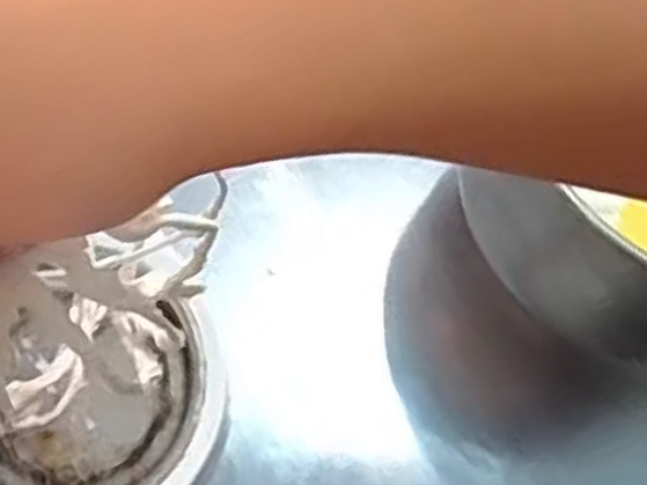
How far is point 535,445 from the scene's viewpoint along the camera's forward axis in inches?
22.57

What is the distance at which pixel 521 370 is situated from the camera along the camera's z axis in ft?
1.968

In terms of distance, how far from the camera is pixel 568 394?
59.6 cm

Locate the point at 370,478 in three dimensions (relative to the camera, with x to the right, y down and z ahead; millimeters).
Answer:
(24, 137, 561)

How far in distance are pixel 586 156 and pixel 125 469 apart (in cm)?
42.8

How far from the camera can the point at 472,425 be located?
57.6 cm

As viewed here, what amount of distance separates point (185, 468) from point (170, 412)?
44 millimetres

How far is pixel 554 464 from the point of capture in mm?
571

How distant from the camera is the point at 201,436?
0.522 metres

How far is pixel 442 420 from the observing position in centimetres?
57.4

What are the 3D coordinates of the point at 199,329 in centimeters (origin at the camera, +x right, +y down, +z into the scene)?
(-7.5, 5.1, 54.3)

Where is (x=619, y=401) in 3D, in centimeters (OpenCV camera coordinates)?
(17.1, 9.1, 58.7)

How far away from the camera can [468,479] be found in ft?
1.848

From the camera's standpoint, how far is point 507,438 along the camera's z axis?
1.889ft
